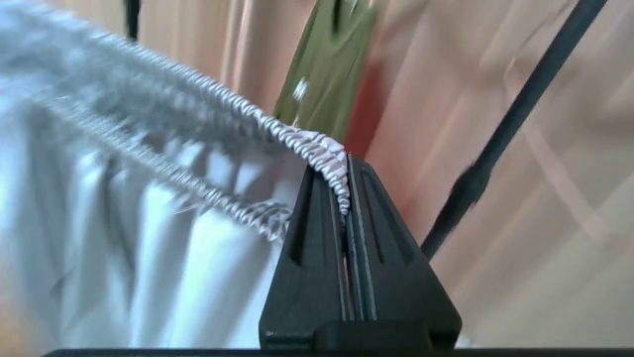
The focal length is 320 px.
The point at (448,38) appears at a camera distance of 0.521 m.
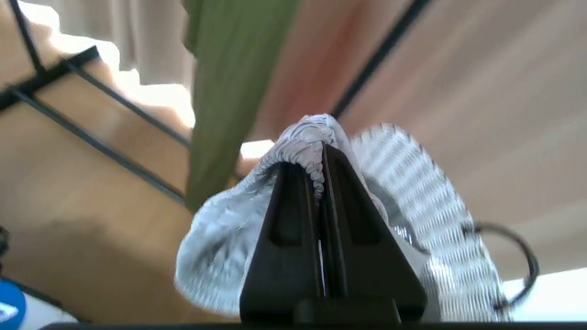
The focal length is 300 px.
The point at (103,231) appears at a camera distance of 0.697 m.
